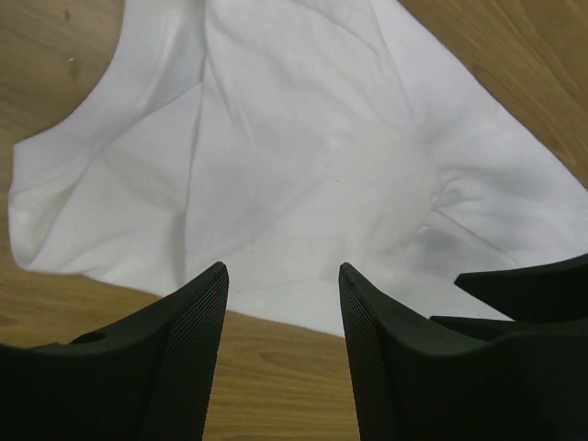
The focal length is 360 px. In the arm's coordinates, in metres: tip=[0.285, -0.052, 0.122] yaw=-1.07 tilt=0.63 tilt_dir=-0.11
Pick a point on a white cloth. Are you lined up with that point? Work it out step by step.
White cloth: at (287, 140)
Going straight down, the gripper lands at: (225, 200)
Error right in the image ≈ 0.043 m
Error up in the image ≈ 0.038 m
Image right, in the arm's axes = (cos(yaw), sin(yaw)) = (cos(-1.07), sin(-1.07)) = (0.480, -0.877)
Image up, in the arm's axes = (-sin(yaw), cos(yaw)) = (0.877, 0.480)
Move = error right * image right + error up * image up = 0.043 * (0.480, -0.877) + 0.038 * (0.877, 0.480) = (0.054, -0.019) m
New position = tip + move = (0.285, -0.052) + (0.054, -0.019) = (0.339, -0.071) m
Length of the move = sqrt(0.054^2 + (-0.019)^2) = 0.057 m
Lined up (within 0.02 m)? 0.057 >= 0.02, so no
